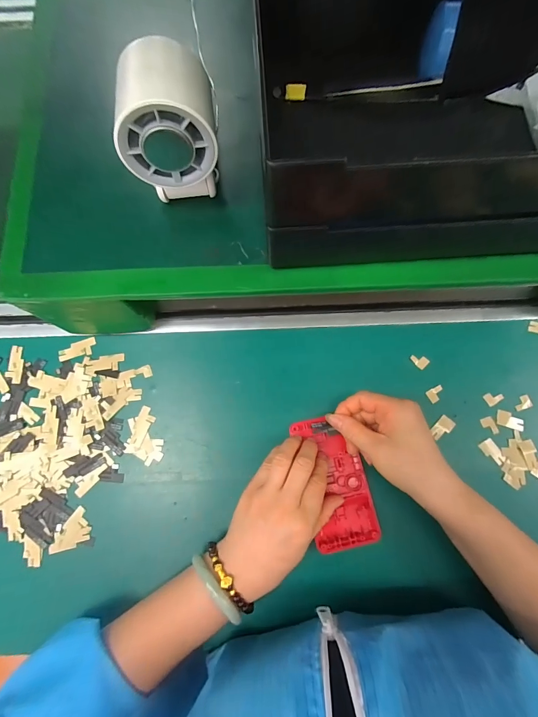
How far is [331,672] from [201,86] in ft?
1.25

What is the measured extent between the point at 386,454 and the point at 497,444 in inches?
5.68

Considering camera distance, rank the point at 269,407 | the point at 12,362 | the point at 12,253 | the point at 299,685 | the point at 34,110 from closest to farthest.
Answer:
the point at 299,685 < the point at 12,253 < the point at 34,110 < the point at 12,362 < the point at 269,407

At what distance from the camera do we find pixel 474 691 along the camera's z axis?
19.9 centimetres

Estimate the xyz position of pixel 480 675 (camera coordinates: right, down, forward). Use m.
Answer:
(0.129, 0.193, 0.207)

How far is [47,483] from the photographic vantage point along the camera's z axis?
0.34m

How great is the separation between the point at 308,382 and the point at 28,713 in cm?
50.1

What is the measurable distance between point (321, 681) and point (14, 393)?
368 mm

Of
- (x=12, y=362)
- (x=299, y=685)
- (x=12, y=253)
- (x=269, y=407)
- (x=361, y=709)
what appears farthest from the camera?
(x=269, y=407)

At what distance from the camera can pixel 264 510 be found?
284 millimetres

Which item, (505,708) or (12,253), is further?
(12,253)

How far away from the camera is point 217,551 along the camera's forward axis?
11.49 inches

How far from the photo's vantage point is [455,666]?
8.43 inches

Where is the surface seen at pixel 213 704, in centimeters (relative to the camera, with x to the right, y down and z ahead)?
(-3.5, 22.3, 21.7)

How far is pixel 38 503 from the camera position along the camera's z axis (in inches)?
13.08

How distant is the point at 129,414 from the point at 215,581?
0.18 meters

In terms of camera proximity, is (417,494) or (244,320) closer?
(417,494)

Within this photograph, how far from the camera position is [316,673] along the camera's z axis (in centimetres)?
20.9

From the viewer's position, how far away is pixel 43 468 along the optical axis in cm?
33.7

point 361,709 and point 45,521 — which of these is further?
point 45,521

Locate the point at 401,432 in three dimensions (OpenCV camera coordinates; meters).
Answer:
(0.111, 0.062, 0.286)

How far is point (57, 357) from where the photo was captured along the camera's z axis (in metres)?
0.36

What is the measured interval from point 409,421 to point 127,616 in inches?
11.13
